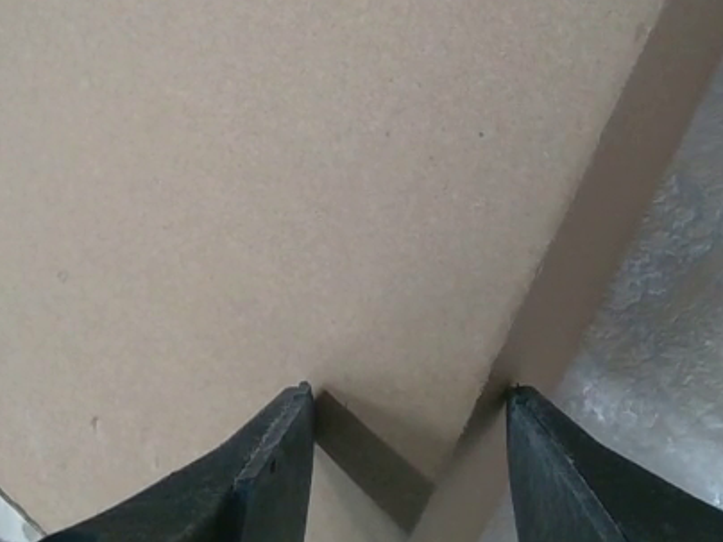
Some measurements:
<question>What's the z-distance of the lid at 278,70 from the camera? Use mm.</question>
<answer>146</answer>
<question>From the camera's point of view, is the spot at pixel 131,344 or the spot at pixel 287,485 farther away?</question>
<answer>spot at pixel 131,344</answer>
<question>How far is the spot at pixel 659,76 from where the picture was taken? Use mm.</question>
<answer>123</answer>
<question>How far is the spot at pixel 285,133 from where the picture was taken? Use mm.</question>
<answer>147</answer>
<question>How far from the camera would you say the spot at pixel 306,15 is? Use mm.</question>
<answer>140</answer>
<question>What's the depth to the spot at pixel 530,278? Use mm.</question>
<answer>126</answer>
